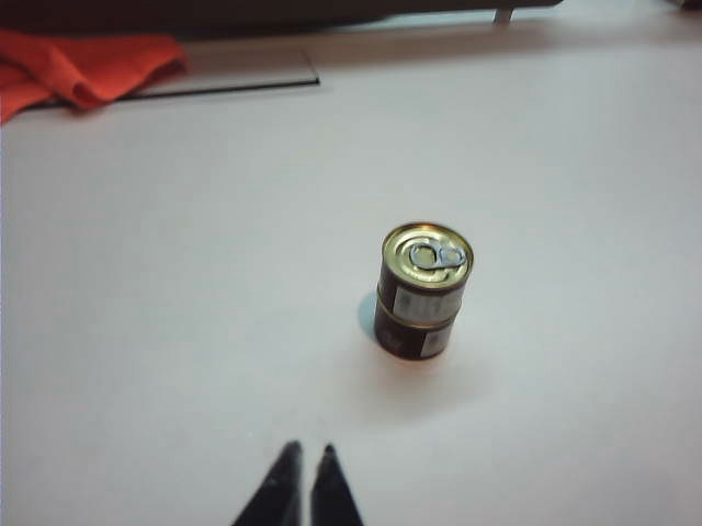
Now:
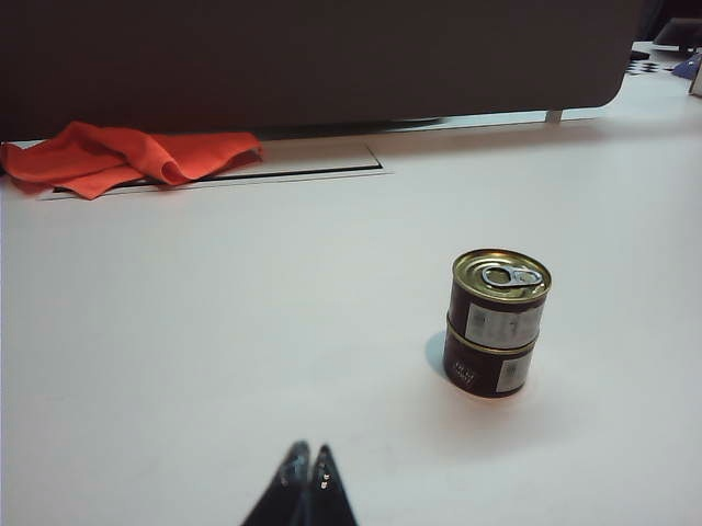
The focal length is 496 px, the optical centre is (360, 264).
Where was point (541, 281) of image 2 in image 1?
[464, 260]
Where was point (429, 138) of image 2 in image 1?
[372, 43]
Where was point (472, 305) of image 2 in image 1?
[399, 288]
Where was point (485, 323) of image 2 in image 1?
[410, 305]
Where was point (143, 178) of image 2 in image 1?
[52, 97]
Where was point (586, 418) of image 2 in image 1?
[498, 377]
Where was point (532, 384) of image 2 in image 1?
[453, 346]
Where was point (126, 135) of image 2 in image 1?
[26, 45]
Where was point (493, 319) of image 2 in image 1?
[417, 301]
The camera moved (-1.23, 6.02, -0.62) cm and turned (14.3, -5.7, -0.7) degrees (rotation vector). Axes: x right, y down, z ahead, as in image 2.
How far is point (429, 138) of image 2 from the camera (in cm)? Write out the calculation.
In image 1: (372, 43)
Lens distortion: small
Without the rotation = (372, 43) rotated by (-14.3, 5.7, 0.7) degrees = (421, 179)
Parallax in y = 179 - 138 = 41 px
Pixels from centre = 179 - 264 = -85 px
Depth = (focal length * move down - pixels from centre * move ahead) / parallax = (496 * 6.02 - (-85) * (-0.62)) / 41 = (2985.92 - 52.7) / 41 = 2933.22 / 41 = 71.5 cm
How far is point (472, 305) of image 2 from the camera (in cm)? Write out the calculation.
In image 1: (399, 288)
Lens distortion: small
Without the rotation = (399, 288) rotated by (-14.3, 5.7, 0.7) degrees = (451, 418)
Parallax in y = 418 - 305 = 113 px
Pixels from centre = 418 - 264 = 154 px
Depth = (focal length * move down - pixels from centre * move ahead) / parallax = (496 * 6.02 - 154 * (-0.62)) / 113 = (2985.92 - (-95.48)) / 113 = 3081.4 / 113 = 27.3 cm
